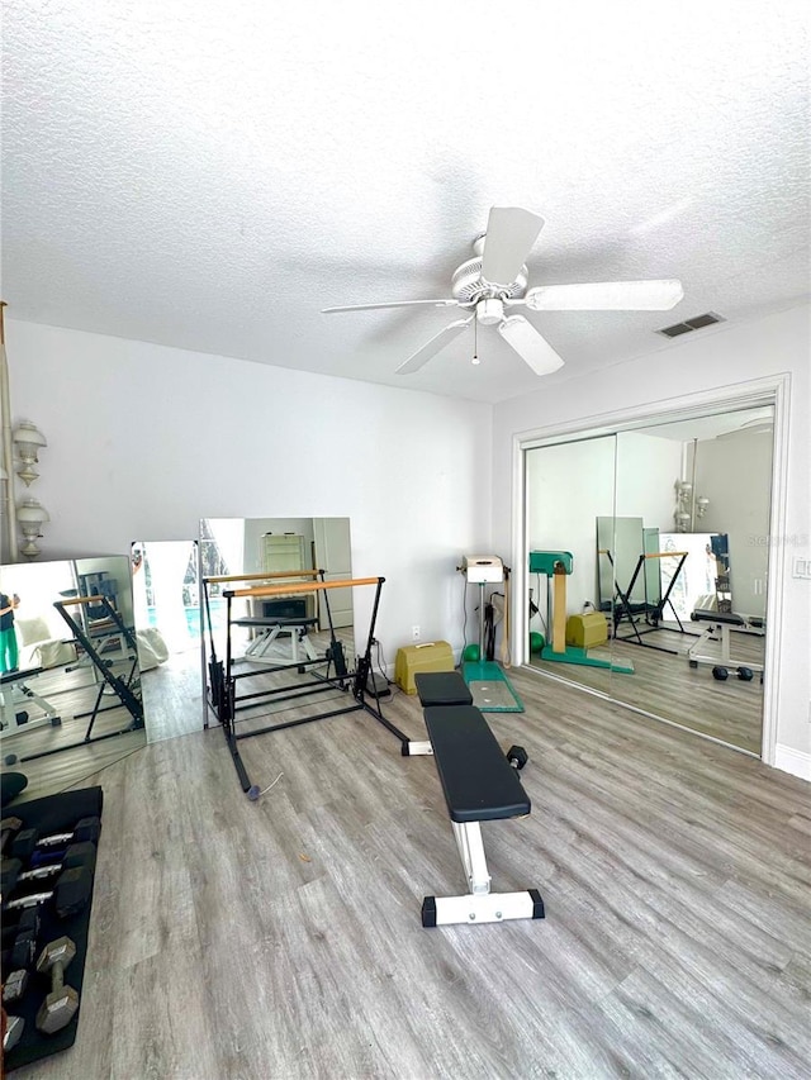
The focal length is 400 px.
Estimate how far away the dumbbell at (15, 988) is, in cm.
122.4
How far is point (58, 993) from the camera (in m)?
1.212
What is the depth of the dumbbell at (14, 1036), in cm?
112.3
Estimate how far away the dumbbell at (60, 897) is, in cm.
150.0
